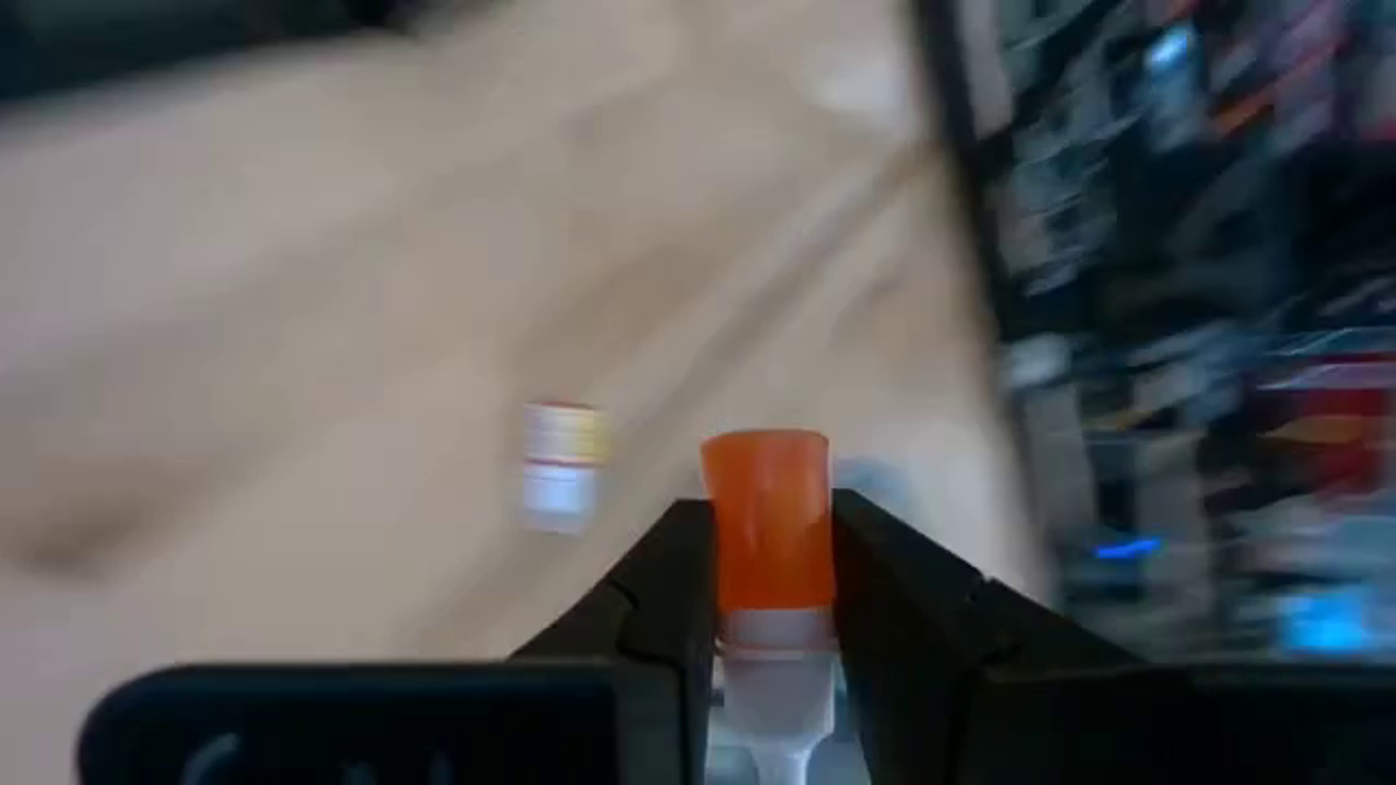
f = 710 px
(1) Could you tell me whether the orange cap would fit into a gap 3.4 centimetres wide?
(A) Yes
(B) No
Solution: A
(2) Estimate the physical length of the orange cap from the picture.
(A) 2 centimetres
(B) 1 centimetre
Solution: A
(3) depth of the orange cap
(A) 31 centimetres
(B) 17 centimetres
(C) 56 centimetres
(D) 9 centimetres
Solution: D
